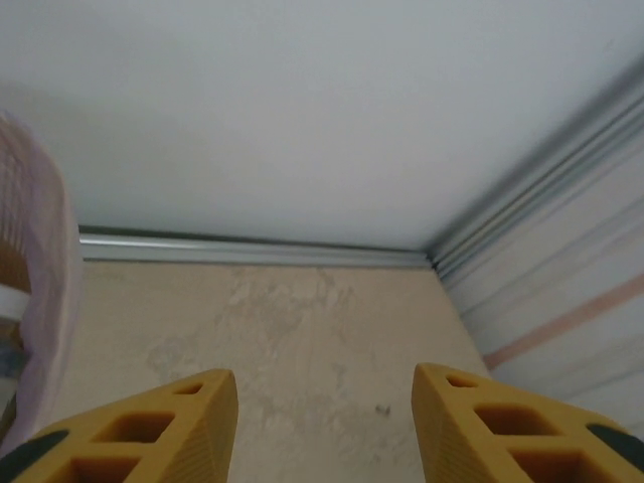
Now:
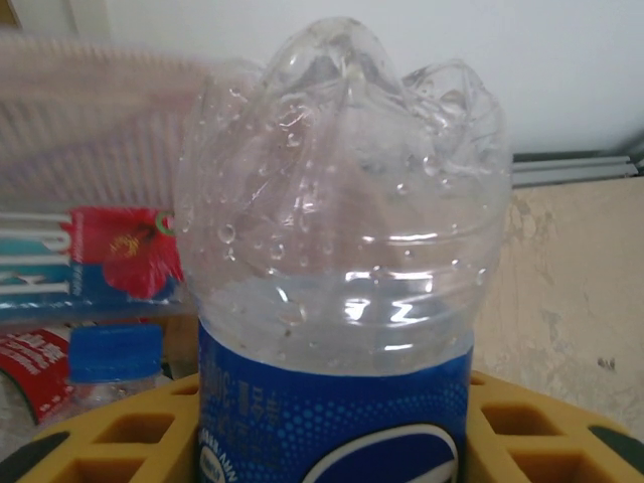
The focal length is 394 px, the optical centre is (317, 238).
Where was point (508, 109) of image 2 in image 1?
[317, 203]
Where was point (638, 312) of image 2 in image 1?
[415, 370]
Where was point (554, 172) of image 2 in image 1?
[361, 258]
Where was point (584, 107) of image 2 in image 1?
[379, 210]
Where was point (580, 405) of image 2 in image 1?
[354, 443]
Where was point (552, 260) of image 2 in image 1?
[348, 324]
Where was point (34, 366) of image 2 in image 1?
out of view
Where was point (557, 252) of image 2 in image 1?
[354, 318]
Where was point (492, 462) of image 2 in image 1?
on the gripper
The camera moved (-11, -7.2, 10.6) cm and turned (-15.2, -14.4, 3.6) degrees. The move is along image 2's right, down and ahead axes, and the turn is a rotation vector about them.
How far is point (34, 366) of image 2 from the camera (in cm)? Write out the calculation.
In image 1: out of view, so can't triangulate
Depth ≈ 16.0 cm
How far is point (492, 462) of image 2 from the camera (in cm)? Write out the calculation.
In image 1: it moves with the camera, so can't triangulate
Depth ≈ 5.4 cm
